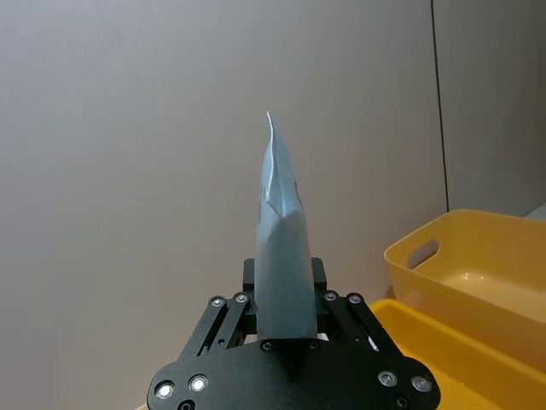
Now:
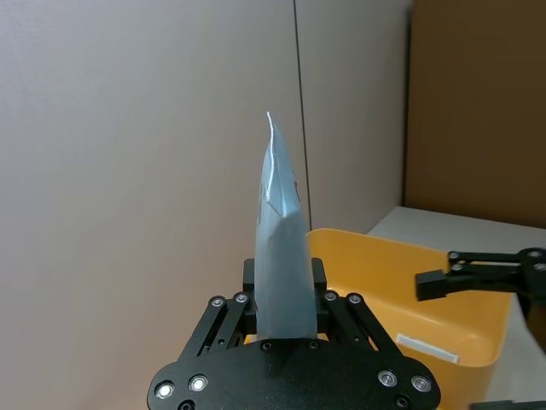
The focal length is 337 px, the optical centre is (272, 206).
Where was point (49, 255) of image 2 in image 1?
[220, 220]
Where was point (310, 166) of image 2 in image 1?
[447, 145]
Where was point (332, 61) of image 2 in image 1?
[474, 29]
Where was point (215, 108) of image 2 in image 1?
[348, 94]
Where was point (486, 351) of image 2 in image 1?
out of view
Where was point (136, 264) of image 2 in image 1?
hidden
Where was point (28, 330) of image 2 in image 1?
[207, 276]
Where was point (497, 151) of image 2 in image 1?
out of view
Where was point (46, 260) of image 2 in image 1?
[218, 223]
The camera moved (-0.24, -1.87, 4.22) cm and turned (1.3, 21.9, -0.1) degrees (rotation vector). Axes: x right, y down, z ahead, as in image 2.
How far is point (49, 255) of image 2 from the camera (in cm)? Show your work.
Same point in image 1: (220, 220)
Lens distortion: small
With the camera's turn undone = (220, 220) rotated by (-1.3, -21.9, 0.1) degrees = (72, 230)
Shift in y = 230 − 255 = -25 px
Pixels from centre = 230 − 206 = 24 px
Depth = (focal length × move down − pixels from centre × move ahead) ÷ shift = (337 × (-1.87) − 24 × 4.22) ÷ (-25) = (-630.19 − 101.28) ÷ (-25) = -731.47 ÷ (-25) = 29.3 cm
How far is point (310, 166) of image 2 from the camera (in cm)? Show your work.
Same point in image 1: (447, 145)
Lens distortion: small
With the camera's turn undone = (447, 145) rotated by (-1.3, -21.9, 0.1) degrees = (304, 159)
Shift in y = 159 − 166 = -7 px, too small to triangulate
Depth ≈ 58.4 cm
